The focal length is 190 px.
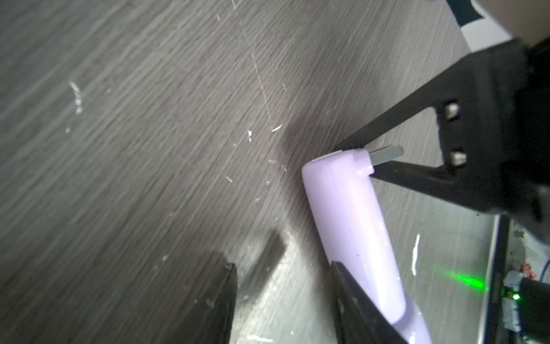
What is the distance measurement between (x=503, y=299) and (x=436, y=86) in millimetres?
304

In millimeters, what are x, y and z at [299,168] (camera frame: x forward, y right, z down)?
(122, 12, 2)

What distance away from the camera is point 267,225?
10.9 cm

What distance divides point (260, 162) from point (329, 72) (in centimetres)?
8.3

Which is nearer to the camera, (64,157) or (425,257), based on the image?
(64,157)

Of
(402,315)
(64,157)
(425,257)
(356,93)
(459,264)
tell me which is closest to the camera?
(64,157)

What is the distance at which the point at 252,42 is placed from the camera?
0.372 ft

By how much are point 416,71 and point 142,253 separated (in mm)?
261

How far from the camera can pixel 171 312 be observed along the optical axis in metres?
0.085

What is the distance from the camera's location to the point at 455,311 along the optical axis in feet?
0.649

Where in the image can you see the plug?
(386,154)

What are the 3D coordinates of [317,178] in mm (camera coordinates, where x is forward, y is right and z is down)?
(102, 20, 6)

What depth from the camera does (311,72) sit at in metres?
0.133

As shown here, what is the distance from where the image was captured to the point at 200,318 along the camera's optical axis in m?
0.060

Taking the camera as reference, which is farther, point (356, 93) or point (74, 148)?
point (356, 93)

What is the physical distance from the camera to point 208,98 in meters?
0.099

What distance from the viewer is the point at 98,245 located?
0.248 ft

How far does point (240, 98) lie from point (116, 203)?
73mm
